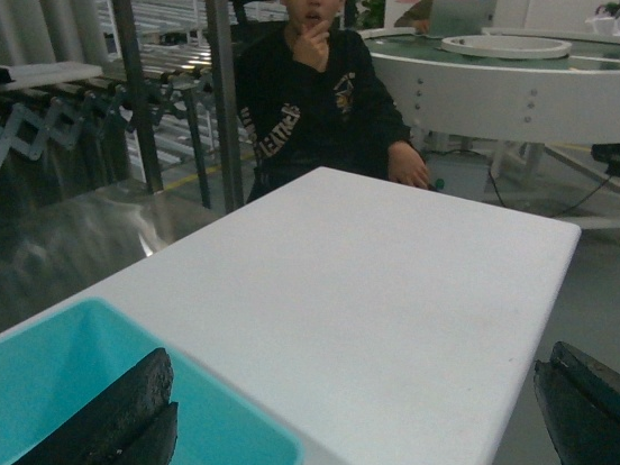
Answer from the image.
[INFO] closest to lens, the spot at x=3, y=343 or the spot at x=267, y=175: the spot at x=3, y=343
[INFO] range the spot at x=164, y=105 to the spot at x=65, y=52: 61 centimeters
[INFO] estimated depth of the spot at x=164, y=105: 173 centimeters
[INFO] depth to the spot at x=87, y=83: 158 centimeters
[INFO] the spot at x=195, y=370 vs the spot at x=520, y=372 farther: the spot at x=520, y=372
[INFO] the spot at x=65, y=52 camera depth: 197 centimeters
